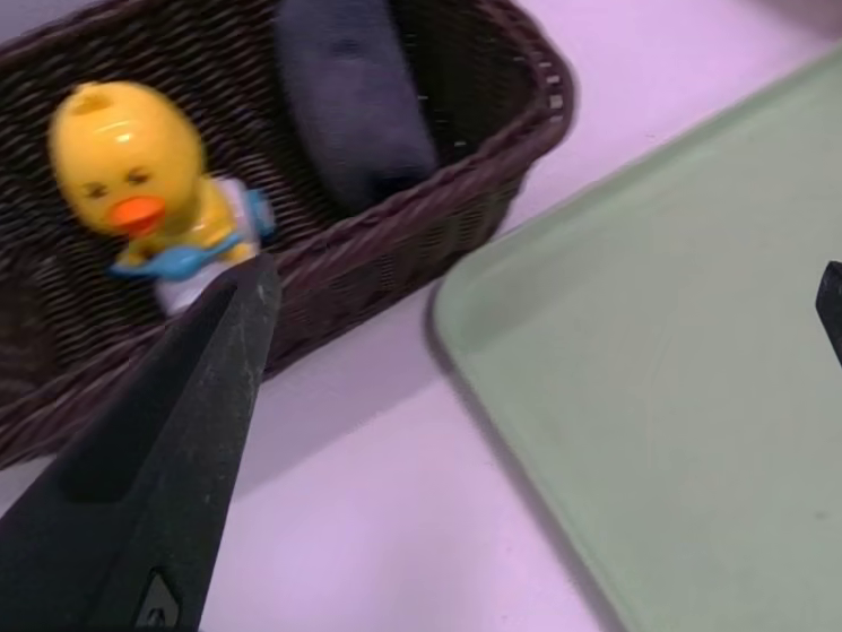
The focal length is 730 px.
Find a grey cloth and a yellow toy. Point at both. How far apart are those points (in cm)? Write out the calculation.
Grey cloth: at (347, 79), depth: about 34.3 cm
Yellow toy: at (141, 192), depth: about 28.0 cm
Gap in the image plane: about 9.2 cm
Depth gap = 34.3 - 28.0 = 6.3 cm
Straight-line distance = sqrt(gap in the image plane^2 + depth gap^2) = sqrt(9.2^2 + 6.3^2) = 11.2 cm
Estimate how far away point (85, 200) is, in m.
0.28
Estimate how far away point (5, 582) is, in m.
0.06
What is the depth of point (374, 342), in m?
0.36
